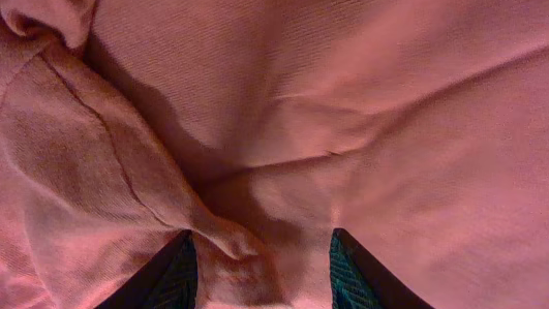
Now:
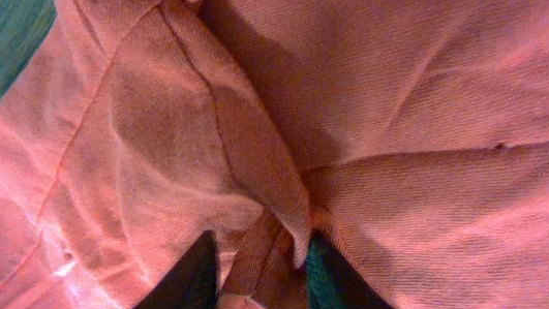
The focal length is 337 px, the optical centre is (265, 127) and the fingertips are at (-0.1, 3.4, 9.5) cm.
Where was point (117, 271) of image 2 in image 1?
[26, 307]
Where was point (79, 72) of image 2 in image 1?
out of view
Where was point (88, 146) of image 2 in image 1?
out of view
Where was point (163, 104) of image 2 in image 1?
[60, 138]
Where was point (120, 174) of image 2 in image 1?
[25, 207]
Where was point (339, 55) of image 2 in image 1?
[203, 88]
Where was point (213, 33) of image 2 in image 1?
[97, 72]
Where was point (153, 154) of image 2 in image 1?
[57, 184]
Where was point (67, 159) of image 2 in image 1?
out of view
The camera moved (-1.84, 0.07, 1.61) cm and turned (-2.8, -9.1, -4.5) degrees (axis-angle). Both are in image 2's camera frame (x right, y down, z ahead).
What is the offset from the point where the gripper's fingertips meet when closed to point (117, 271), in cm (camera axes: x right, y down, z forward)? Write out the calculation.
Match in image 1: (26, 307)
Lens distortion: small
Without the rotation = (26, 307) rotated by (2.8, 9.1, 4.5) degrees = (92, 256)
Shift in x = 92 − 117 = -25 px
Pixels from centre = 92 − 265 = -173 px
Depth = (focal length × move right − pixels from centre × move ahead) ÷ shift = (337 × (-1.84) − (-173) × 1.61) ÷ (-25) = (-620.08 − (-278.53)) ÷ (-25) = -341.55 ÷ (-25) = 13.7 cm
Right of the camera ≈ -6.1 cm
Down from the camera ≈ 5.9 cm
From the fingertips = (right, down, depth) − fingertips = (-6.1, 5.9, 13.7) − (-0.1, 3.4, 9.5) = (-6.0, 2.5, 4.2) cm
If I closed now, would that point be between the fingertips? no
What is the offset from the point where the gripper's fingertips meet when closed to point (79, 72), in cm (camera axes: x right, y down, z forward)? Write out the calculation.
Match in image 1: out of view, so can't triangulate
Depth ≈ 10.5 cm
Right of the camera = (x − centre x) × depth ÷ focal length = (79 − 265) × 10.5 ÷ 337 = -5.8 cm
Down from the camera = (y − centre y) × depth ÷ focal length = (72 − 127) × 10.5 ÷ 337 = -1.7 cm
From the fingertips = (right, down, depth) − fingertips = (-5.8, -1.7, 10.5) − (-0.1, 3.4, 9.5) = (-5.7, -5.1, 1.0) cm
If I closed now, would that point be between the fingertips? no
